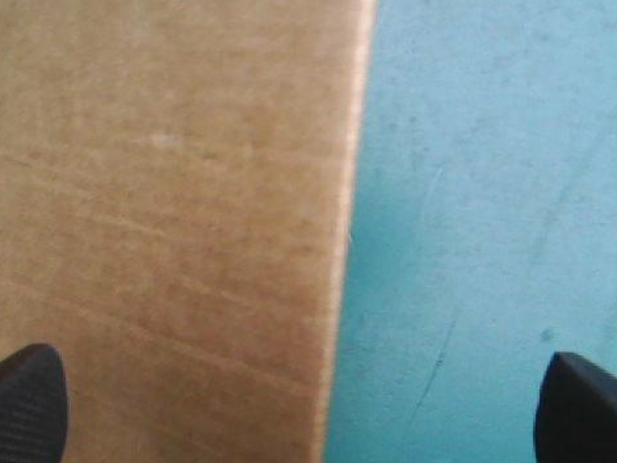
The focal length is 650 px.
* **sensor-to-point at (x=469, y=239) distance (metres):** 0.216
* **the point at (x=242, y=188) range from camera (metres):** 0.111
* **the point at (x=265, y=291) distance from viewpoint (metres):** 0.111
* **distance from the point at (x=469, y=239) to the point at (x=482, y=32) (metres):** 0.066
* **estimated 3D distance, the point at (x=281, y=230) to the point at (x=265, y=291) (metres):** 0.011
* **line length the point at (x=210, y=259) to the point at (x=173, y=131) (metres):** 0.025
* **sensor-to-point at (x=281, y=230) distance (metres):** 0.108
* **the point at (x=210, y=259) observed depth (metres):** 0.117
